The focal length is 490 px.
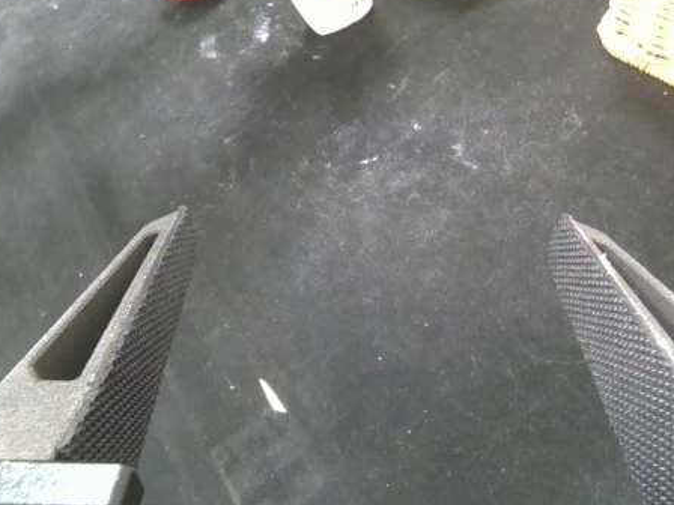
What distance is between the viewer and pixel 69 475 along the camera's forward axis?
72 mm

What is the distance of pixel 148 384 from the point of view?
0.349 feet

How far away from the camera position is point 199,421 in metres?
0.269

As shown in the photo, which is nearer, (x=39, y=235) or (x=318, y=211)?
(x=318, y=211)

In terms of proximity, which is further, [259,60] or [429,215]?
[259,60]

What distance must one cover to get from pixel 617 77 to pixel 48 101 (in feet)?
1.474

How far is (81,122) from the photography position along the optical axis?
0.409 meters

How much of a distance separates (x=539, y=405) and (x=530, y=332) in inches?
1.31

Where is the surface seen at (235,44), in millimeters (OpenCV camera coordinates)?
(-81, -166, 388)

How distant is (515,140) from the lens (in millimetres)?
275

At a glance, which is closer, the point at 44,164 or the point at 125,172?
the point at 125,172

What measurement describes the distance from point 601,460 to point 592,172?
0.140m

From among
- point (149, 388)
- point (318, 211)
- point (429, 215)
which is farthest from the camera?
point (318, 211)

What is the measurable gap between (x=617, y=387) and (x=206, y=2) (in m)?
0.439

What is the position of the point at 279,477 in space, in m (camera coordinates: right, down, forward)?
(-0.029, 0.112, 0.243)

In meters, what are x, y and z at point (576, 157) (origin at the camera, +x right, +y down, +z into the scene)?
(0.128, -0.051, 0.259)

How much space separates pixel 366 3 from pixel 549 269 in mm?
228

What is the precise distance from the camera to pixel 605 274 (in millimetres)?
107

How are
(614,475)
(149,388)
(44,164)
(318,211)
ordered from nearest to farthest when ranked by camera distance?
(149,388) < (614,475) < (318,211) < (44,164)

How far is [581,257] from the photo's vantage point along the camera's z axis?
0.119 m

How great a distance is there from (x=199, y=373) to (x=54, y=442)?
21.1 centimetres

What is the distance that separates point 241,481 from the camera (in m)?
0.248

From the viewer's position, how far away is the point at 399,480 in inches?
8.85
